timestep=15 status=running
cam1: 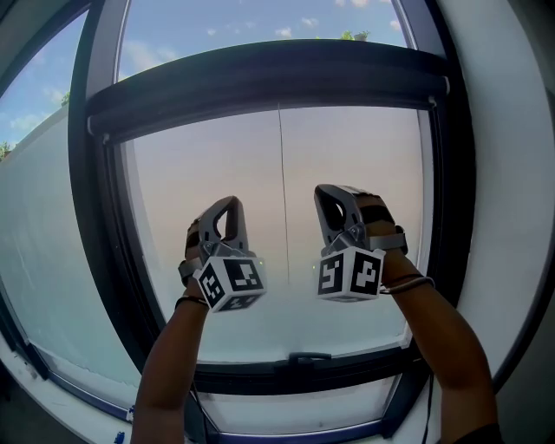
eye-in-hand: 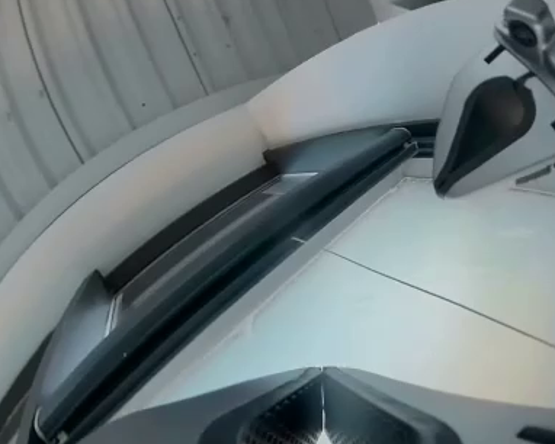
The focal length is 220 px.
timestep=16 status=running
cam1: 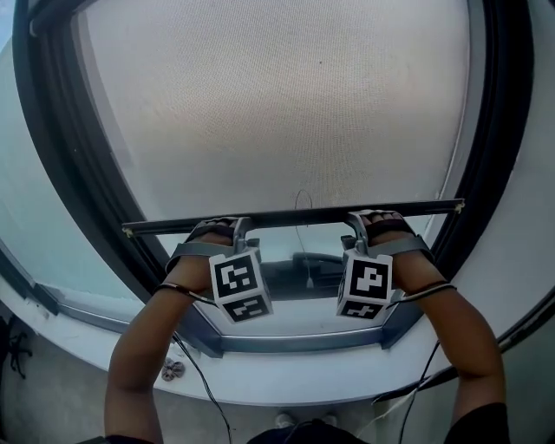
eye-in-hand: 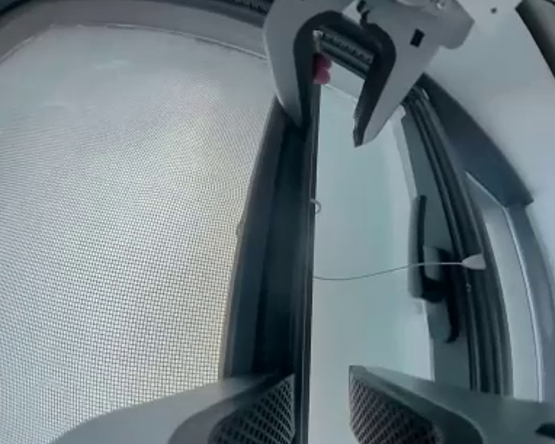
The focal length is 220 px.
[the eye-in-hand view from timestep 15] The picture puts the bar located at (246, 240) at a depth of 28 cm.
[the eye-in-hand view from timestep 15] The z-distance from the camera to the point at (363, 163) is 36 cm.
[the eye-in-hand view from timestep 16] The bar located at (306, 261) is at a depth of 11 cm.
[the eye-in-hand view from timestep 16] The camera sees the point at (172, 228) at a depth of 19 cm.
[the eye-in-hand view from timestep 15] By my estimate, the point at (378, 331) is 19 cm from the camera.
